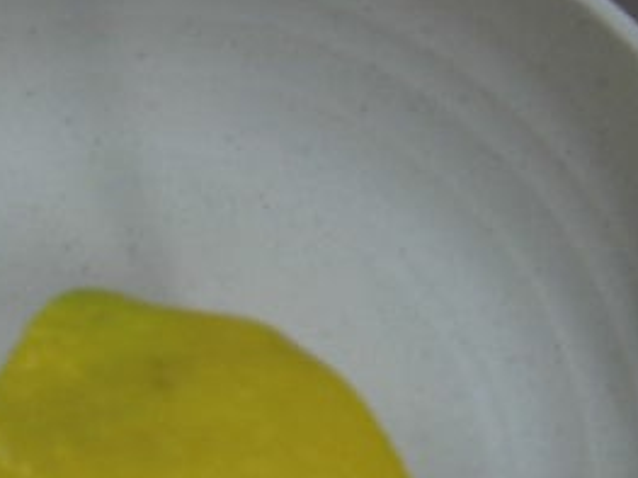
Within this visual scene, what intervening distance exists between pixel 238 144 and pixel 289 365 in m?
0.05

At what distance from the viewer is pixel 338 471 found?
122 mm

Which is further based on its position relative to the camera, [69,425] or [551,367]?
[551,367]

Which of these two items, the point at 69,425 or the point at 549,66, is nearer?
the point at 69,425

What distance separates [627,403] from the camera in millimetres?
180

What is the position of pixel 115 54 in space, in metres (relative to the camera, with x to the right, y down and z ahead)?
(-0.030, -0.027, 0.164)

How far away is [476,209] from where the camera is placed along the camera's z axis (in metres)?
0.17

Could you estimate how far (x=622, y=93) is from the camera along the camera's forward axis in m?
0.16

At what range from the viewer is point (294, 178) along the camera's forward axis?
0.564ft

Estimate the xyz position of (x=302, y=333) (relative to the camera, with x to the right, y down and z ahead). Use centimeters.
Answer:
(-0.3, 1.5, 17.4)

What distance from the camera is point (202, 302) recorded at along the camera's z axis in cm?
17.1

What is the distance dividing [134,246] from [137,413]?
5.4 centimetres

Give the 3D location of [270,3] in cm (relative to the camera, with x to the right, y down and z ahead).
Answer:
(-0.7, -3.4, 16.4)

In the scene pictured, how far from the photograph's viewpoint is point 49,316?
0.13 metres

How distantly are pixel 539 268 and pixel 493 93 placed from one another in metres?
0.03

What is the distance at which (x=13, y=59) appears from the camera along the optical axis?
161 mm

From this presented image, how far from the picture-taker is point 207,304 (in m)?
0.17

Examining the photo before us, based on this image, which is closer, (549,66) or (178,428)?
(178,428)

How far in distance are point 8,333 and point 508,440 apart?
80 mm

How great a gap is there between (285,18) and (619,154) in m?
0.05

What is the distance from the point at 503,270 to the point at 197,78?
5.5cm
